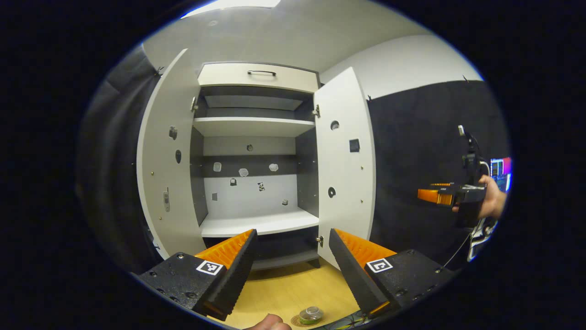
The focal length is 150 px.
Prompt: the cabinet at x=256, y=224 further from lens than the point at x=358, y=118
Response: yes

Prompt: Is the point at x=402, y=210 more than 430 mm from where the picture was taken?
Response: yes

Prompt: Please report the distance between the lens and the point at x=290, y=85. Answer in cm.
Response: It's 50.6 cm away.

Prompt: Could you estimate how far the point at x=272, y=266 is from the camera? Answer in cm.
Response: Roughly 46.0 cm from the viewpoint.

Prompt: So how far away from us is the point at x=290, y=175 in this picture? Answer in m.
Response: Its depth is about 0.791 m.

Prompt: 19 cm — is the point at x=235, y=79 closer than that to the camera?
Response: no

